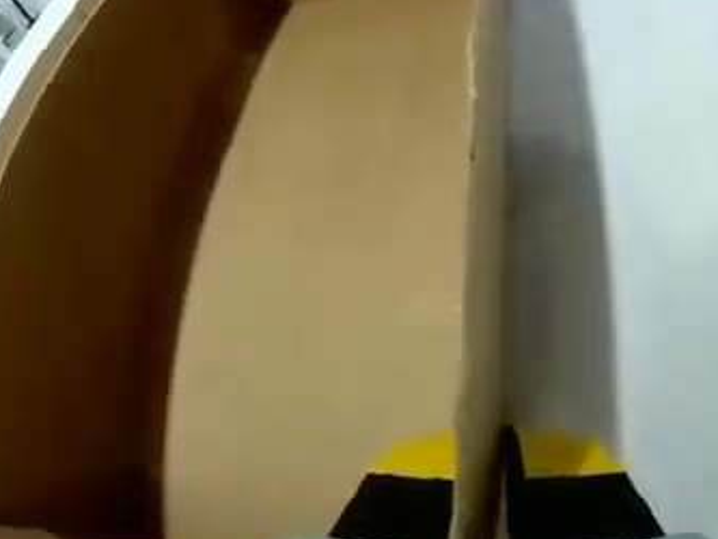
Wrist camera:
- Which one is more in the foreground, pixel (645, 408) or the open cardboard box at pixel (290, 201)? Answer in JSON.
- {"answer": "pixel (645, 408)"}
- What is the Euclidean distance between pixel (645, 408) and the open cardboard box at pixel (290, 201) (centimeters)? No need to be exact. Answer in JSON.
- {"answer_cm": 14}
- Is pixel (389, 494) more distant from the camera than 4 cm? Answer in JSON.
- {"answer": true}
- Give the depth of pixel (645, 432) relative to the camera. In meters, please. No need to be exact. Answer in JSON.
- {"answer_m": 0.10}
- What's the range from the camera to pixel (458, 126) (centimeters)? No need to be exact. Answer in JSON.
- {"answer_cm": 16}
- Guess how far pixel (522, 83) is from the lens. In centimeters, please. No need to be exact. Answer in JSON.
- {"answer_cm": 16}
